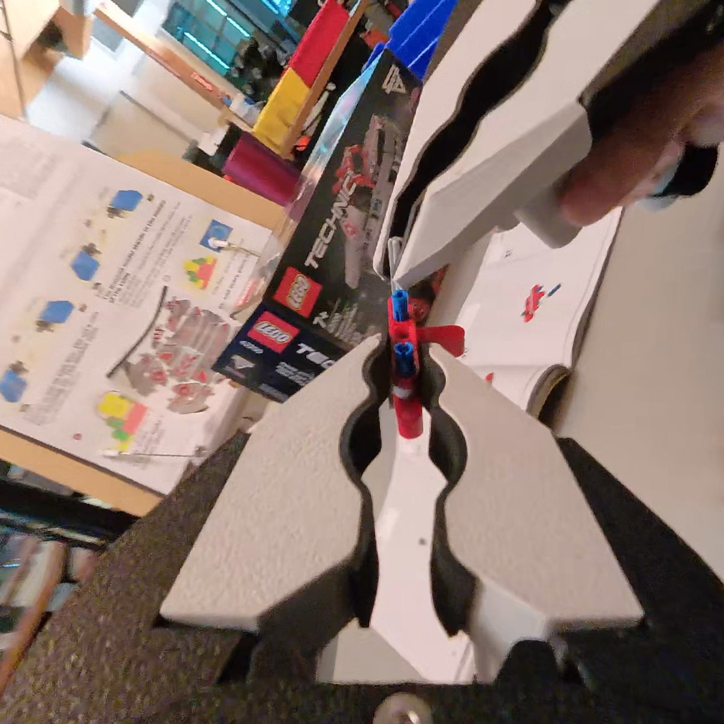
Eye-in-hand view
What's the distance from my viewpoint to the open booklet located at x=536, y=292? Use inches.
12.9 inches.
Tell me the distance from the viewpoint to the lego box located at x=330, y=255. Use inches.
15.7 inches.
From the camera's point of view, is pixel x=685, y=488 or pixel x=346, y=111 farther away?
Pixel x=346, y=111.
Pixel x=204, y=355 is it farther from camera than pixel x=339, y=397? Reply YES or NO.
YES.
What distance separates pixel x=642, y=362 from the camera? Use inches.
9.2 inches.
